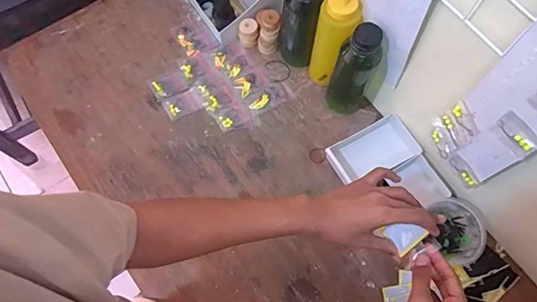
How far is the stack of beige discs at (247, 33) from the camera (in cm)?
75.1
